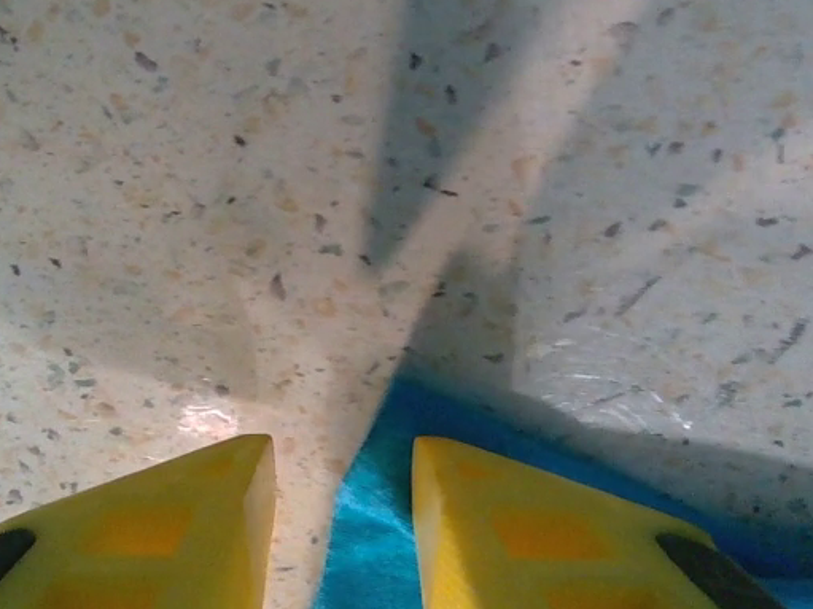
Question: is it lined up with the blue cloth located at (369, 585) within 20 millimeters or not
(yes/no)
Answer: No

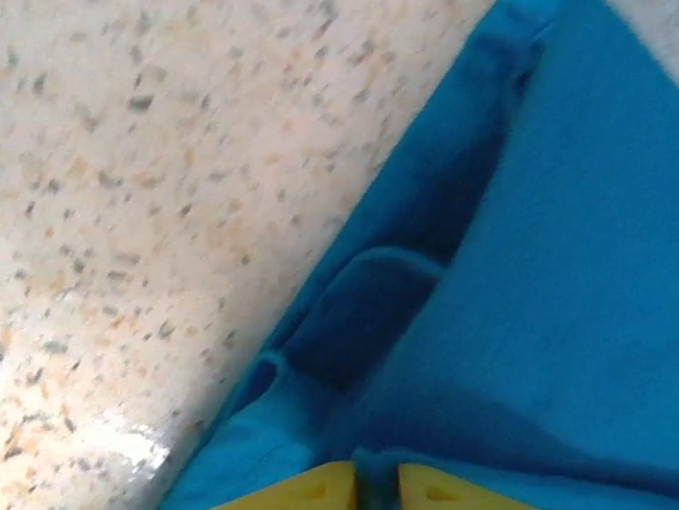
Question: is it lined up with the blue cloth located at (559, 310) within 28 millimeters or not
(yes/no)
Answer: No

